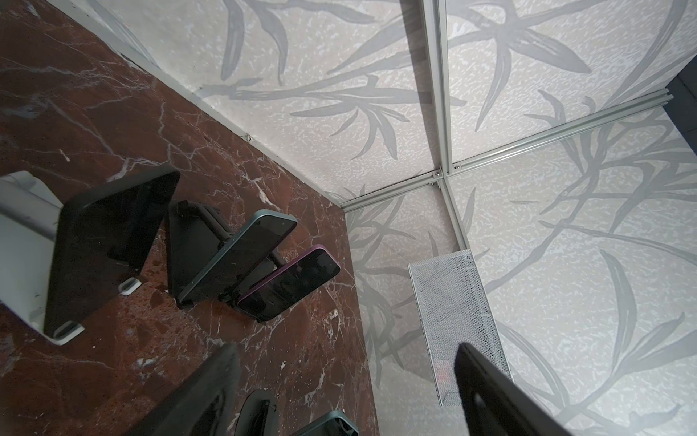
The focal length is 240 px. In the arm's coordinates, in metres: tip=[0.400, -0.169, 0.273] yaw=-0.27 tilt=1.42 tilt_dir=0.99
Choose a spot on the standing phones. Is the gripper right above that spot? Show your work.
Standing phones: at (242, 260)
Going straight down, the gripper lands at: (16, 413)
Gap right in the image ≈ 0.073 m
Gap up in the image ≈ 0.140 m
Image right, in the arm's axes = (cos(yaw), sin(yaw)) = (cos(-0.27), sin(-0.27)) = (0.964, -0.267)
Image up, in the arm's axes = (-sin(yaw), cos(yaw)) = (0.267, 0.964)
Move = gap right * image right + gap up * image up = 0.073 * (0.964, -0.267) + 0.140 * (0.267, 0.964) = (0.108, 0.115) m
Target = tip + move = (0.400, -0.169) + (0.108, 0.115) = (0.508, -0.054) m
Length of the move = sqrt(0.108^2 + 0.115^2) = 0.158 m
Lined up (within 0.02 m)? 0.158 >= 0.02, so no
